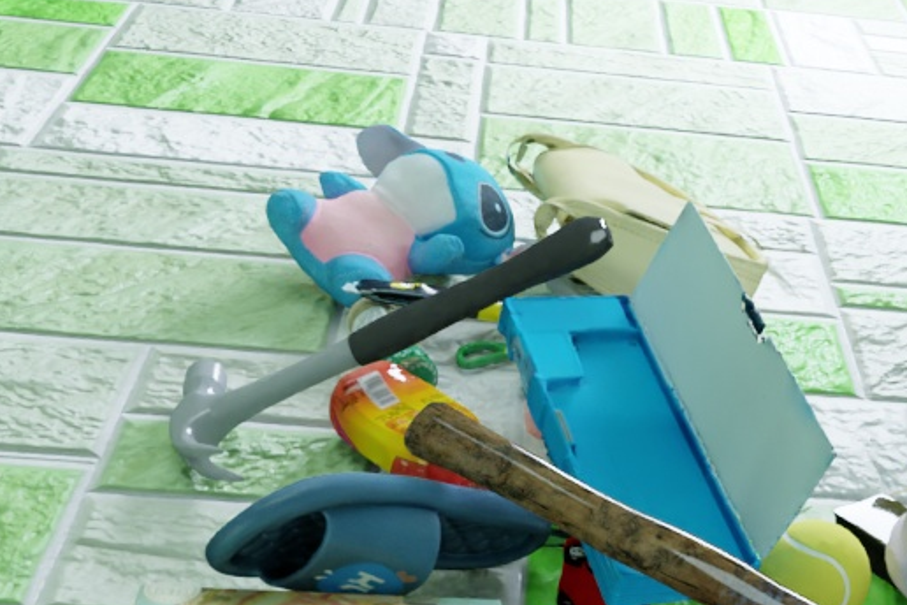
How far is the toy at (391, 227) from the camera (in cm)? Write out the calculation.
Edge pixels: (316, 286), (483, 168)
True size across the view ≈ 15.9 cm
Apparent size = √((483 − 316)² + (286 − 168)²) = 204 px
Focal length ≈ 1610 px
Distance from the camera = focal length × true size ÷ apparent size = 1610 × 15.9 ÷ 204 = 125.5 cm
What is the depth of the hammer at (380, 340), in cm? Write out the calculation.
Edge pixels: (185, 463), (587, 217)
True size across the view ≈ 29.7 cm
Apparent size = √((587 − 185)² + (463 − 217)²) = 471 px
Distance from the camera = focal length × true size ÷ apparent size = 1610 × 29.7 ÷ 471 = 101.5 cm
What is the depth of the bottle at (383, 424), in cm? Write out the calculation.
Edge pixels: (329, 403), (475, 486)
True size across the view ≈ 10.8 cm
Apparent size = √((475 − 329)² + (486 − 403)²) = 168 px
Distance from the camera = focal length × true size ÷ apparent size = 1610 × 10.8 ÷ 168 = 103.5 cm
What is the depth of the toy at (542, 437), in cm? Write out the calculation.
Edge pixels: (525, 413), (769, 341)
True size across the view ≈ 17.1 cm
Apparent size = √((769 − 525)² + (413 − 341)²) = 254 px
Distance from the camera = focal length × true size ÷ apparent size = 1610 × 17.1 ÷ 254 = 108.4 cm
